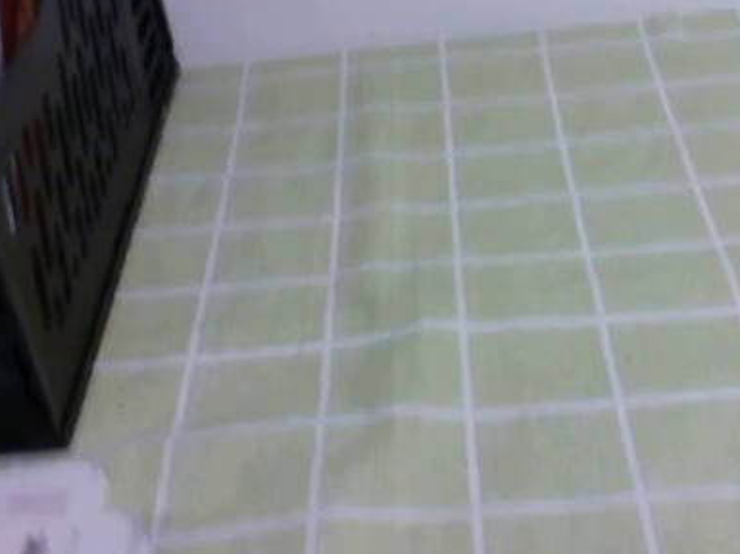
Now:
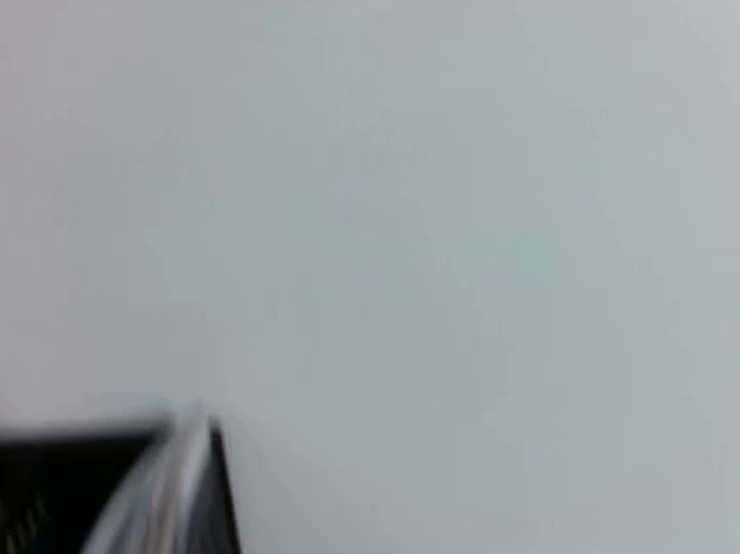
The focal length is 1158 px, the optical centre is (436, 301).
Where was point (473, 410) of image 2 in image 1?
out of view
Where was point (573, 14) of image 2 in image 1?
out of view
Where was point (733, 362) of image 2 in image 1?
out of view
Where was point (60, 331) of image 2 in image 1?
out of view
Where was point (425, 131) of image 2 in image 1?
out of view
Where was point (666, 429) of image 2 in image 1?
out of view
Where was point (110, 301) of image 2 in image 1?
out of view
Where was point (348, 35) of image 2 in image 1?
out of view
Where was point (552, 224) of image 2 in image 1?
out of view
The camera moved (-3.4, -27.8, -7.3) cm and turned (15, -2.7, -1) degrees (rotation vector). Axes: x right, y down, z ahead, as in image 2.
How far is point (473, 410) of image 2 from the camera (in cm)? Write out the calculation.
In image 1: out of view, so can't triangulate
Estimated depth: about 48.0 cm
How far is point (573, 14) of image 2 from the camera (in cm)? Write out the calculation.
In image 1: out of view, so can't triangulate
Estimated depth: about 43.1 cm
